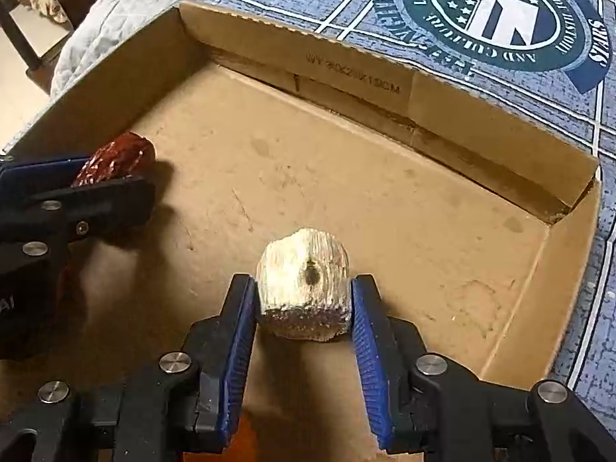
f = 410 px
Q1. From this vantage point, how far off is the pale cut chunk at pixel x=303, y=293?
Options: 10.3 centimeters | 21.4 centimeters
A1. 10.3 centimeters

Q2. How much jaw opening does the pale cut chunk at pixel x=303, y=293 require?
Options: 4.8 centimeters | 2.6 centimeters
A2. 2.6 centimeters

